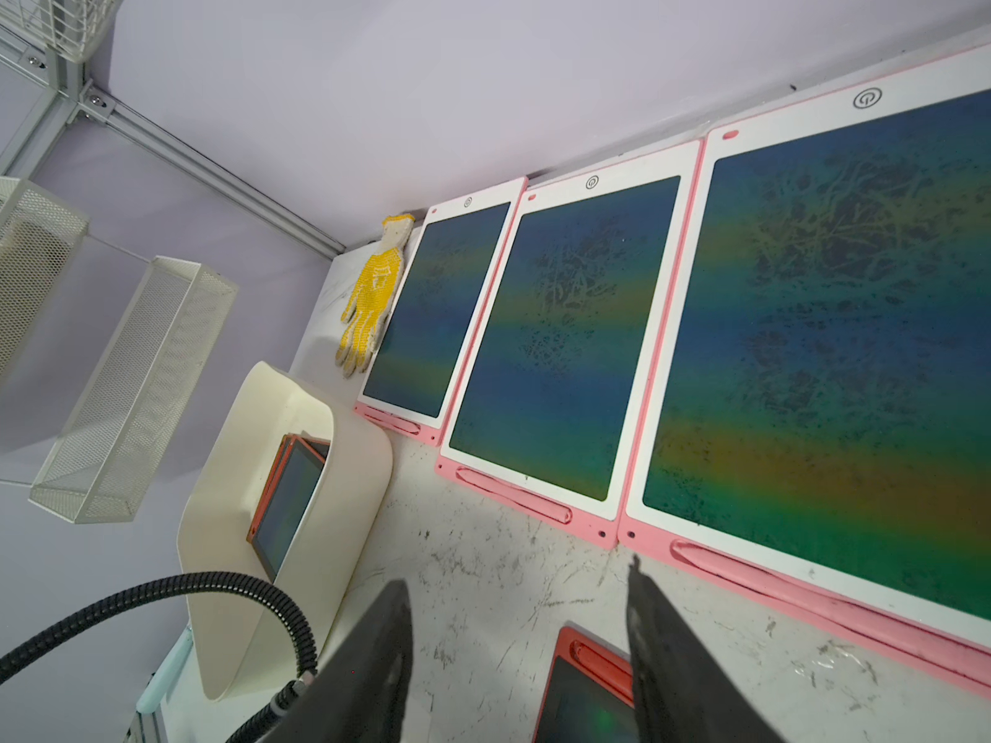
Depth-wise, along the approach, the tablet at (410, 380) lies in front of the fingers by 34.8 cm.
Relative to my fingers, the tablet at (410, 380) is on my left.
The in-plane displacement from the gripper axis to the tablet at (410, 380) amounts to 11.8 cm to the left and 13.7 cm down.
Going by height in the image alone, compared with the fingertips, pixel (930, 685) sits lower.
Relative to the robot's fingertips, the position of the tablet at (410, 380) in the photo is higher.
